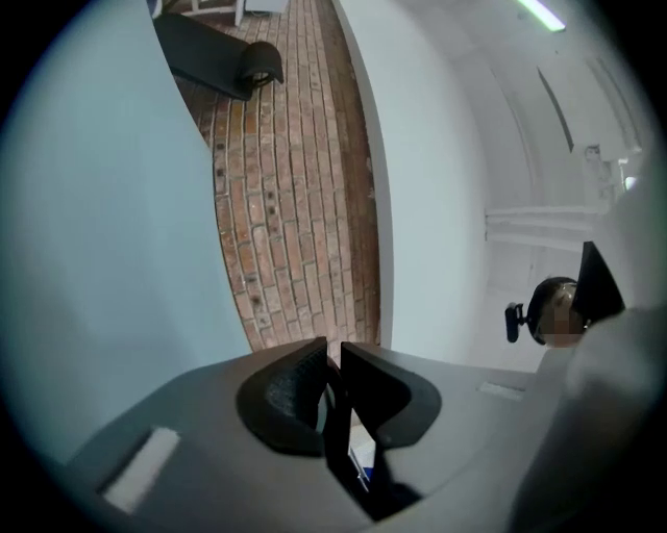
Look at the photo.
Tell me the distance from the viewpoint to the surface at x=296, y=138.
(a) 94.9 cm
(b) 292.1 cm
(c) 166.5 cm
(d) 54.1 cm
(d) 54.1 cm

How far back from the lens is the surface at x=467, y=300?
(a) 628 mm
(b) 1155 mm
(b) 1155 mm

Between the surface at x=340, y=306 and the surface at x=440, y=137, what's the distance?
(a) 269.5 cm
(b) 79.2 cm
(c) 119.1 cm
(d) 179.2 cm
(c) 119.1 cm

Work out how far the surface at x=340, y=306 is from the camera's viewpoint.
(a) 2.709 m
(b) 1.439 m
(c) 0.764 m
(c) 0.764 m

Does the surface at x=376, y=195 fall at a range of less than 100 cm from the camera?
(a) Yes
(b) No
(a) Yes

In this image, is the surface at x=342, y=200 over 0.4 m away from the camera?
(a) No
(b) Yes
(b) Yes

